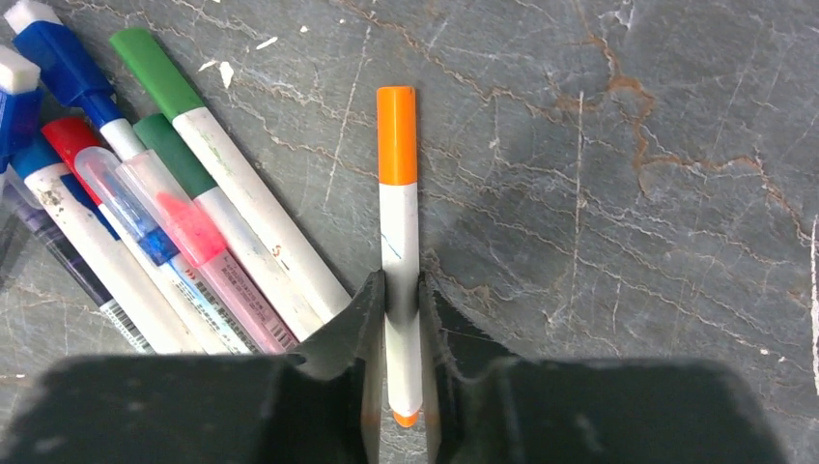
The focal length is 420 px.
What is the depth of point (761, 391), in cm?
15.5
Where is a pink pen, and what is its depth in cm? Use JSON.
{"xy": [183, 219], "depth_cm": 13.6}
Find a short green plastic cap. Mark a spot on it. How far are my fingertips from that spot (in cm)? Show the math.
Where the fingertips would meet: at (402, 280), depth ≈ 15.0 cm
Short green plastic cap: at (155, 130), depth ≈ 13.5 cm
Ahead = object depth − fingertip depth = 13.5 − 15.0 = -1.5 cm
Right of the fingertips ≈ -8.1 cm
Down from the fingertips ≈ -5.0 cm
Total distance = √(ahead² + right² + down²) = √((-1.5)² + (-8.1)² + (-5.0)²) = 9.6 cm
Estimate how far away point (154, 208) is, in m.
0.14
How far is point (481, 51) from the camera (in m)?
0.13
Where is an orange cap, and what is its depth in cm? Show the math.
Pixel: (396, 97)
Edges: (395, 87), (398, 185)
Apparent size = √((398 − 395)² + (185 − 87)²) = 98 px
Actual size ≈ 3.0 cm
Distance from the camera = focal length × actual size / apparent size = 420 × 3.0 / 98 = 12.9 cm
